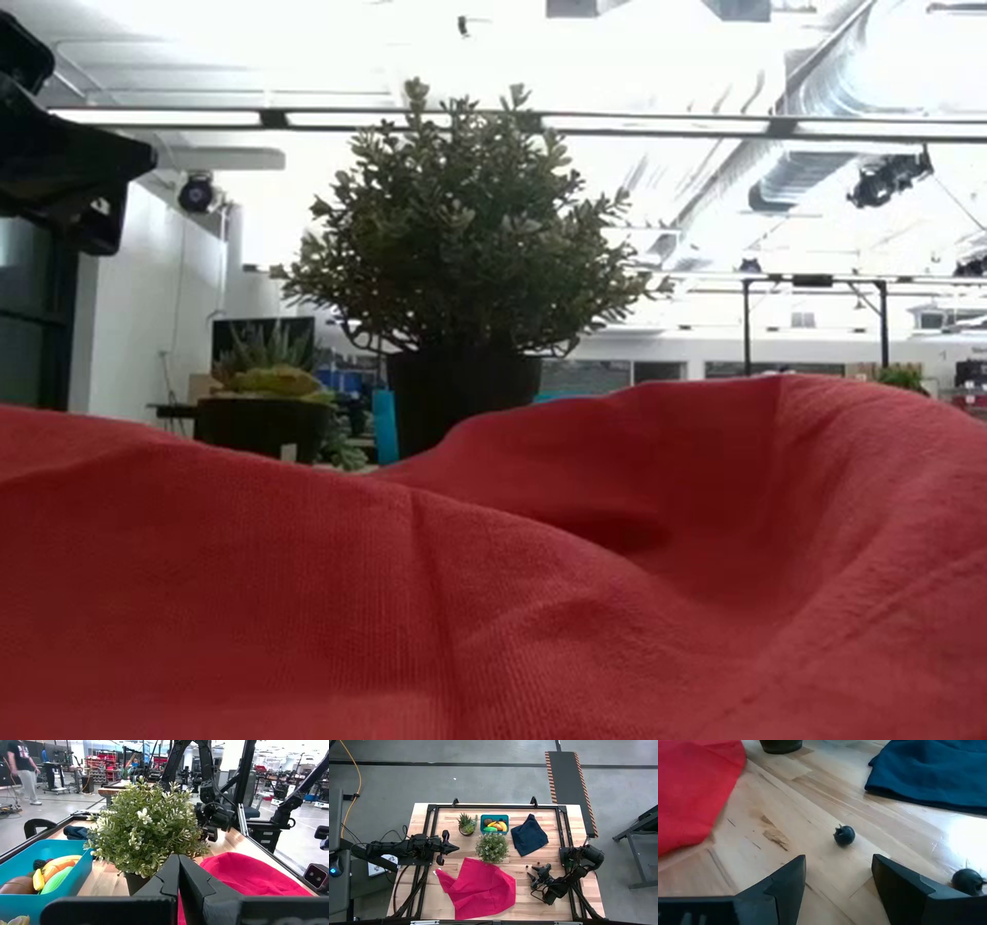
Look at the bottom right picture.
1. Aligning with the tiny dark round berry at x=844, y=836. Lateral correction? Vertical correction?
0.1 inches to the right, 0.5 inches up.
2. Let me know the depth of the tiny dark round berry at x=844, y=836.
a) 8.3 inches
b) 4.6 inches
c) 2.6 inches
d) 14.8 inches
b
